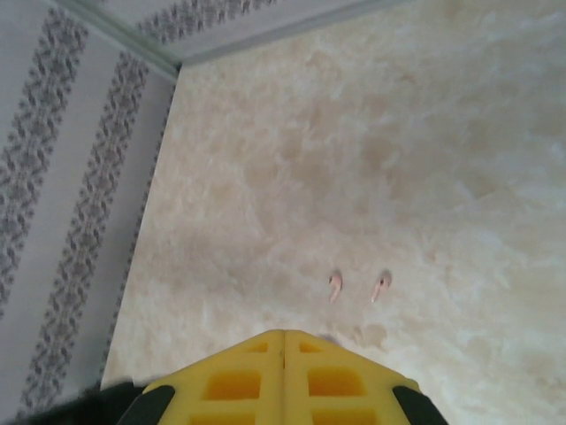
The scene depth at pixel (x=269, y=19) is 596 mm.
Pixel (x=260, y=57) is at a depth of 604 mm.
Measured from the camera, pixel (x=98, y=88) is 691 mm away.
The camera sees pixel (x=66, y=379) at a depth of 684 mm.
The camera sees pixel (x=42, y=249) at a depth of 635 mm.
